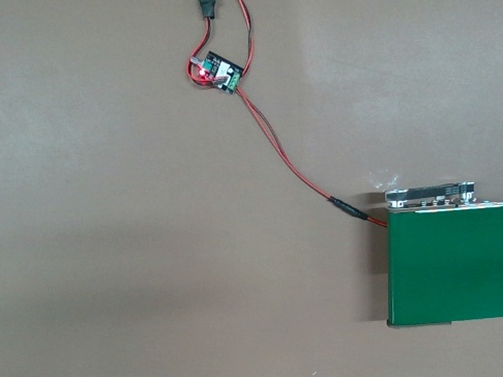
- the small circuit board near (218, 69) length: 2 in
